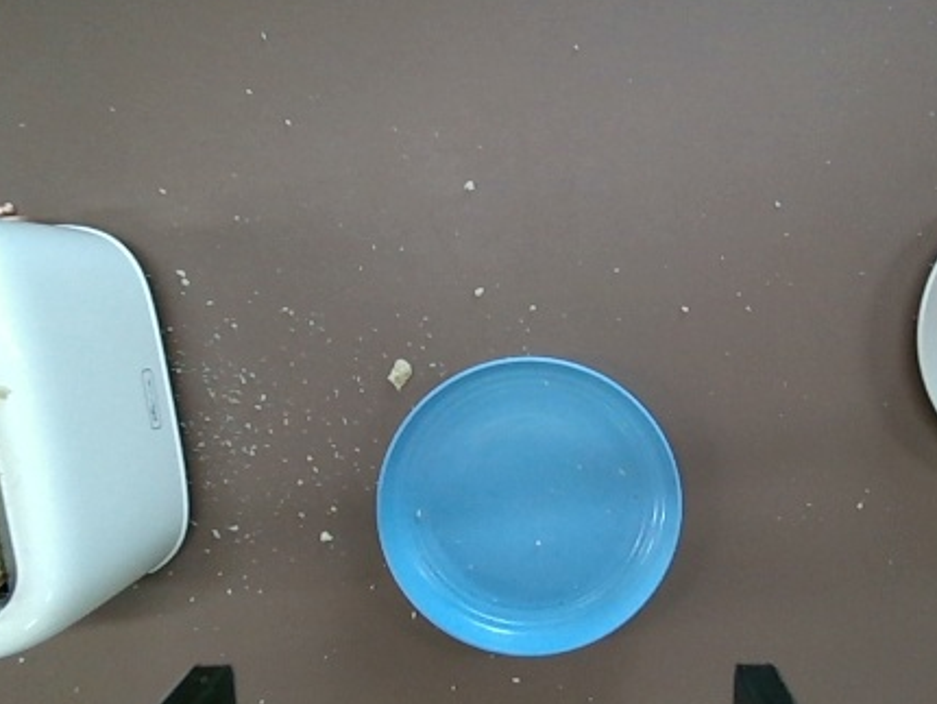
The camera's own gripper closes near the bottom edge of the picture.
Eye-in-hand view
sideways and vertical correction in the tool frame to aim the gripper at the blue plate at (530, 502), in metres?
Move the gripper 0.002m to the right and 0.064m down.

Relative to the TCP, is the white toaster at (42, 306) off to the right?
no

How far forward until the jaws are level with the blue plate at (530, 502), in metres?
Still 0.395m.

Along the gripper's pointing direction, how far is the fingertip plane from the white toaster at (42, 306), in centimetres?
The white toaster at (42, 306) is 26.0cm ahead.

